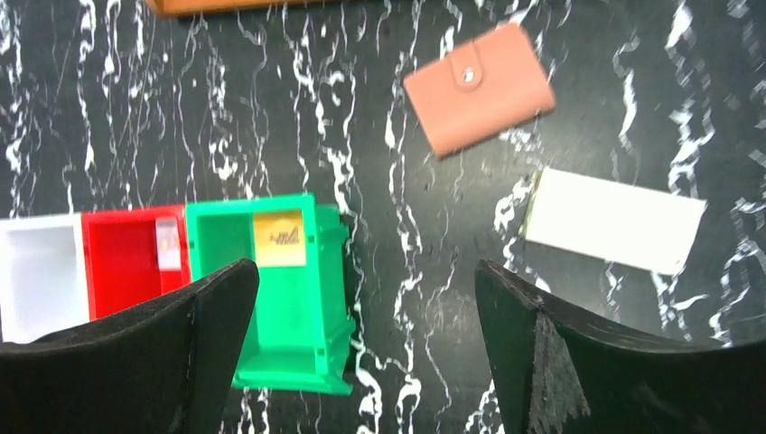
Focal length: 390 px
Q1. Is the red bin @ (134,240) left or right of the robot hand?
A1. left

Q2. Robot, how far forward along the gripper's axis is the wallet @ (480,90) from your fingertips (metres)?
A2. ~0.205 meters

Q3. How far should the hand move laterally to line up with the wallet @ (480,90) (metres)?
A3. right 0.090 meters

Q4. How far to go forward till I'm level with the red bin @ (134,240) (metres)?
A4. ~0.171 meters

